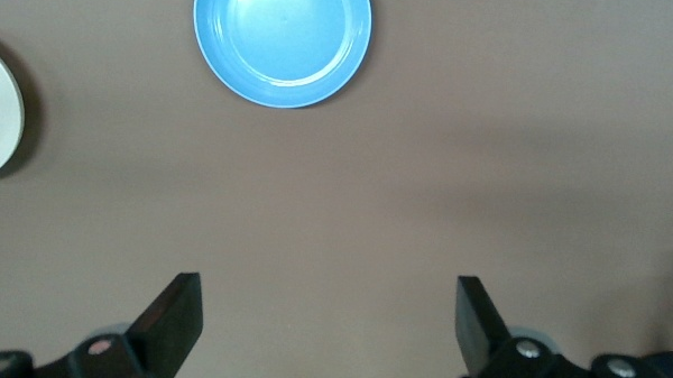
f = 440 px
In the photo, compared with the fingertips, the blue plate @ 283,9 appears higher.
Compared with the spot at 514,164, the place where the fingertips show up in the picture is lower.
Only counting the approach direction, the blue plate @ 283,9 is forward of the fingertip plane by 0.352m.
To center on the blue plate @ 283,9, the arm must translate left.
